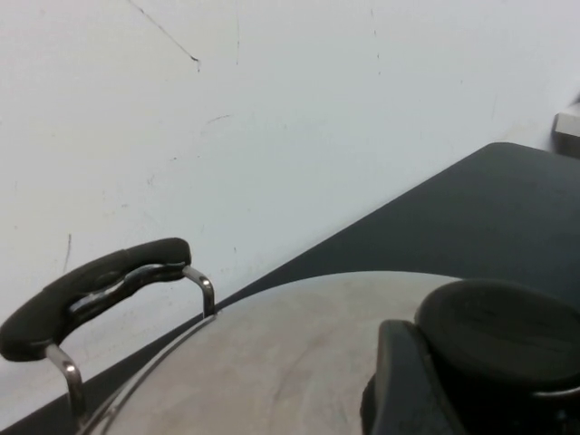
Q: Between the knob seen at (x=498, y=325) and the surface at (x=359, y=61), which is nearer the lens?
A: The knob seen at (x=498, y=325).
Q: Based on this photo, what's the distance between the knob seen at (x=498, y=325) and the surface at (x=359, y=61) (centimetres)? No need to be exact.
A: 39 cm.
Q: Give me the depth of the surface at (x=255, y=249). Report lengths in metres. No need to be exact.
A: 0.44 m.
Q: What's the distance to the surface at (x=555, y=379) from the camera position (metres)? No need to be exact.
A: 0.09 m.
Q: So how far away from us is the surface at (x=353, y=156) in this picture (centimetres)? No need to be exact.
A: 51 cm.
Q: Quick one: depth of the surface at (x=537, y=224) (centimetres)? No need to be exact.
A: 57 cm.
